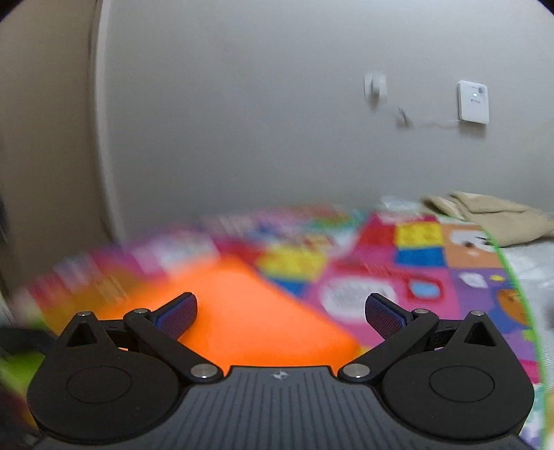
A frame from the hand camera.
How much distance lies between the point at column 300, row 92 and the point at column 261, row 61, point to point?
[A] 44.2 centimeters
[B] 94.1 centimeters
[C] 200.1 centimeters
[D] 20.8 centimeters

[D] 20.8 centimeters

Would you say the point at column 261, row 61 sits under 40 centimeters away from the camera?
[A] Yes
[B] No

[B] No

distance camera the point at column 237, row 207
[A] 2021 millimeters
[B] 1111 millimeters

[B] 1111 millimeters

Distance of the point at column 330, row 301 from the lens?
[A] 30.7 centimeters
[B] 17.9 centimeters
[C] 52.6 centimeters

[A] 30.7 centimeters

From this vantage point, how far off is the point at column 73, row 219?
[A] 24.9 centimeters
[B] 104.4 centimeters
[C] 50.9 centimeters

[B] 104.4 centimeters

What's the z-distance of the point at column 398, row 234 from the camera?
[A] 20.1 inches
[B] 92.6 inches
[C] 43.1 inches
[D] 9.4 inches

[A] 20.1 inches

